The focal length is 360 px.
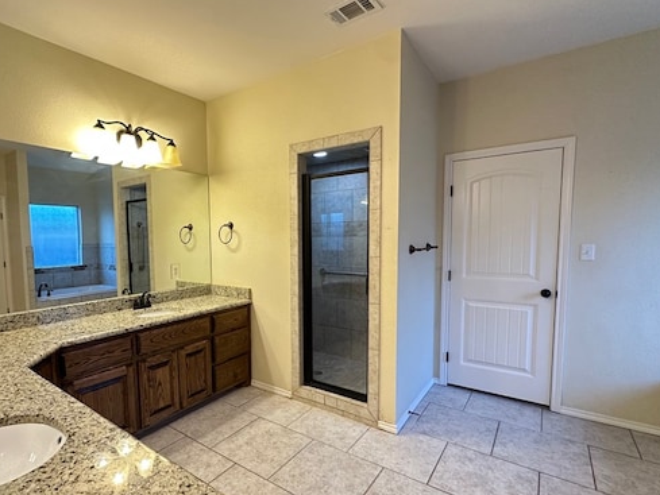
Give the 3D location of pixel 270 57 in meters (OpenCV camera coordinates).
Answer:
(-0.45, -1.37, 2.63)

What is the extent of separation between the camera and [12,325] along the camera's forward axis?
1975 mm

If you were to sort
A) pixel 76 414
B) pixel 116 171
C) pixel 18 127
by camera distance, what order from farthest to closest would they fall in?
pixel 116 171 → pixel 18 127 → pixel 76 414

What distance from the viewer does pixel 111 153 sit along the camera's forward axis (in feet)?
8.11

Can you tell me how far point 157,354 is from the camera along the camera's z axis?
90.6 inches

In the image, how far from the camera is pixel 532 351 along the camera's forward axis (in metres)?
3.00

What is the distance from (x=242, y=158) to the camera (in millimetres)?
3126

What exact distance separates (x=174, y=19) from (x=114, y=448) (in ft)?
7.48

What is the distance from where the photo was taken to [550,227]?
9.59ft

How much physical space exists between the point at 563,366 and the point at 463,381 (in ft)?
2.47

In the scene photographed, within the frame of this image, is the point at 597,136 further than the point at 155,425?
Yes

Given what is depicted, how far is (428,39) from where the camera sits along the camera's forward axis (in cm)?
257

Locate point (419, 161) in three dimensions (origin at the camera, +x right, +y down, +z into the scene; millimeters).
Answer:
(644, -639, 2817)

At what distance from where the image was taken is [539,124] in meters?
2.95

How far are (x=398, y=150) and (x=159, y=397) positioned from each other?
2.35m

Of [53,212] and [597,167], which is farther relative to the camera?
[597,167]

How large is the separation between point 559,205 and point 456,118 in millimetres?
1065

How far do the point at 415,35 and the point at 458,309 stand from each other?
85.5 inches

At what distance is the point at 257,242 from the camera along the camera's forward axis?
307cm

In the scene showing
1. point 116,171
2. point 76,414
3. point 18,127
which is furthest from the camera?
point 116,171

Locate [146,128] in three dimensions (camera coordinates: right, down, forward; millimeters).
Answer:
(-1500, -956, 2781)

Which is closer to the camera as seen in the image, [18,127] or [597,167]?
[18,127]

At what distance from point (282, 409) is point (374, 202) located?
1757 mm
